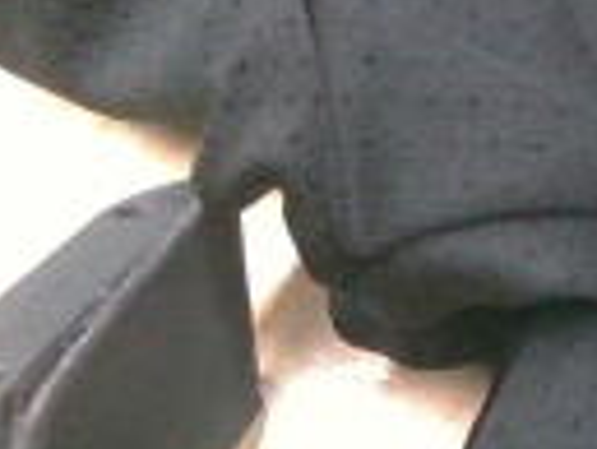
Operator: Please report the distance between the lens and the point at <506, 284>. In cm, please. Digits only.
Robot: 7.6
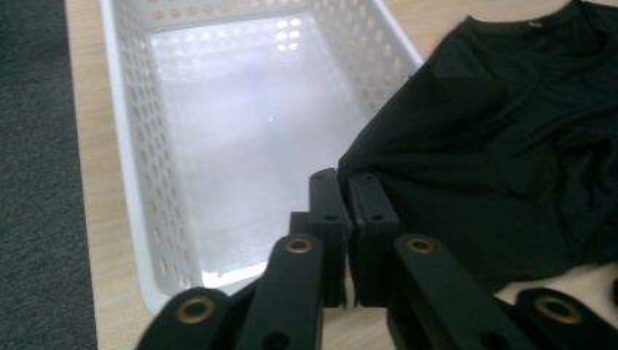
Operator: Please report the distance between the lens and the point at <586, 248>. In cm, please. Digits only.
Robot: 23.2
